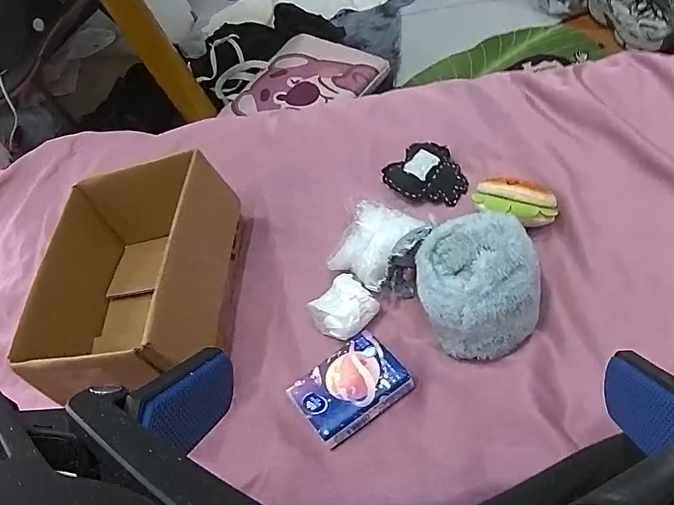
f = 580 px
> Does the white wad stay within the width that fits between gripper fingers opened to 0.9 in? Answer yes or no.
no
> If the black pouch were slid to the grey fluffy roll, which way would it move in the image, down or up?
down
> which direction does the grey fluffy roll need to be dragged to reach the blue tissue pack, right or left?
left
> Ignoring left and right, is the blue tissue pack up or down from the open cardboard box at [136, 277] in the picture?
down
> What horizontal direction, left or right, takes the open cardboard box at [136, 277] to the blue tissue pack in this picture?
right
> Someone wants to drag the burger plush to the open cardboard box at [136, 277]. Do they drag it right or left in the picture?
left
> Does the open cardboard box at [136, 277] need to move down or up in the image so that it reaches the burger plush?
up
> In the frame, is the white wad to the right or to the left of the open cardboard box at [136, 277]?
right
